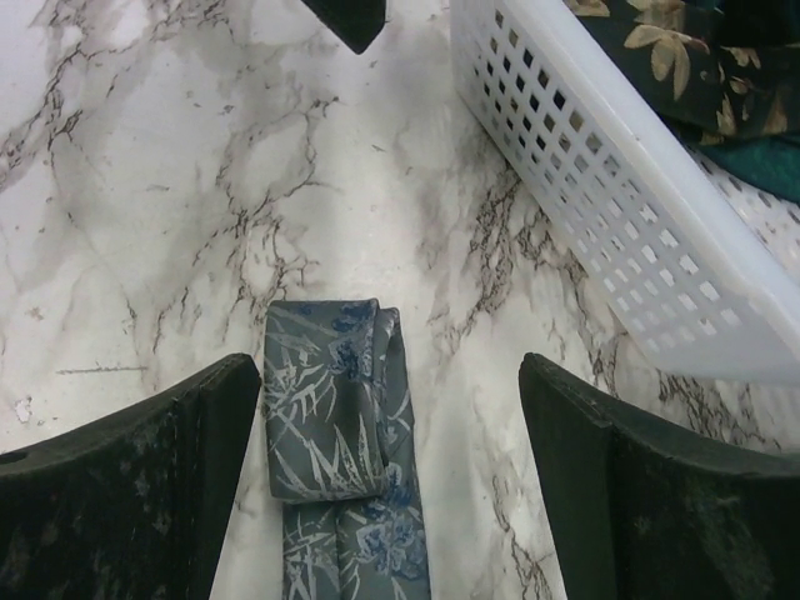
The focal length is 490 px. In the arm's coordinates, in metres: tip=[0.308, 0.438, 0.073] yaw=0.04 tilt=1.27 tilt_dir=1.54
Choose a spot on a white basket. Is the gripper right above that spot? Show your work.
White basket: at (698, 290)
Going straight down, the gripper lands at: (378, 377)
Offset right in the picture ≈ 0.096 m
Offset up in the picture ≈ 0.023 m
Picture right, in the arm's axes = (cos(yaw), sin(yaw)) = (cos(0.04), sin(0.04)) = (0.999, 0.040)
Picture up, in the arm's axes = (-sin(yaw), cos(yaw)) = (-0.040, 0.999)
Move = offset right × picture right + offset up × picture up = 0.096 × (0.999, 0.040) + 0.023 × (-0.040, 0.999) = (0.095, 0.027) m
Target = tip + move = (0.308, 0.438) + (0.095, 0.027) = (0.403, 0.465) m
Distance to move = √(0.095² + 0.027²) = 0.099 m
Lined up (within 0.02 m)? 0.099 ≥ 0.02, so no
